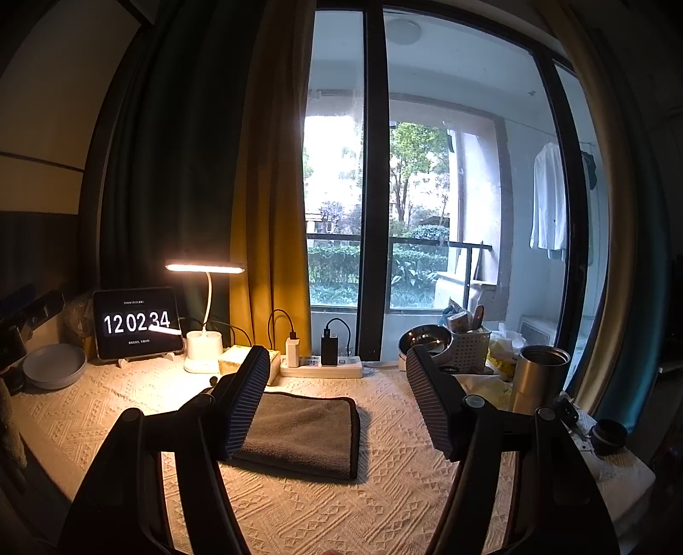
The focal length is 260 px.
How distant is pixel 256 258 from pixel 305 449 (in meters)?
0.450

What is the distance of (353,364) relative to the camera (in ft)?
1.892

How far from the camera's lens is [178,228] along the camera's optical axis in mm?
606

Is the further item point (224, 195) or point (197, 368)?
point (224, 195)

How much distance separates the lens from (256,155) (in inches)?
23.57

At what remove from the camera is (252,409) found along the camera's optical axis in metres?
0.087

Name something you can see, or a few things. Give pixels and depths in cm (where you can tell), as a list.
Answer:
- steel cup (538, 376): 26.1 cm
- power strip (320, 367): 56.0 cm
- grey plate (53, 365)
- lit desk lamp (205, 269)
- tablet clock (136, 325): 50.8 cm

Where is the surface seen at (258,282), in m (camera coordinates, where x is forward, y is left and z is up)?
(0.623, 0.196, -0.006)

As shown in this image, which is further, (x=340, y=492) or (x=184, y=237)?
(x=184, y=237)

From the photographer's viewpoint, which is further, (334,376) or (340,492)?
(334,376)

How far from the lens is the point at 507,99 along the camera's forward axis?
3.444 feet

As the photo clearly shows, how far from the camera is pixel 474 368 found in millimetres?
510

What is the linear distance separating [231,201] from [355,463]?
638 millimetres

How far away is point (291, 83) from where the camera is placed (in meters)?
0.595

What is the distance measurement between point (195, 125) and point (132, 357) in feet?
2.150

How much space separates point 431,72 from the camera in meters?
1.028

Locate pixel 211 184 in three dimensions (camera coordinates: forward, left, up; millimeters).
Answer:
(622, 345, 258)

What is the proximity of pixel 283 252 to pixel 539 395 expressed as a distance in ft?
1.919
